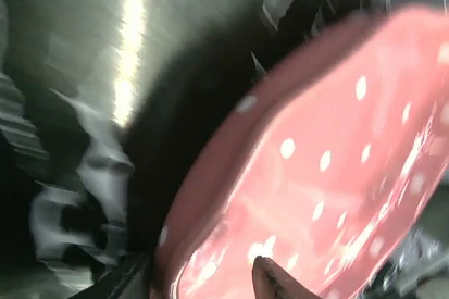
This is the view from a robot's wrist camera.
The pink plate at (x=327, y=161) within 4 centimetres of the fingers' ends?
A: No
B: Yes

A

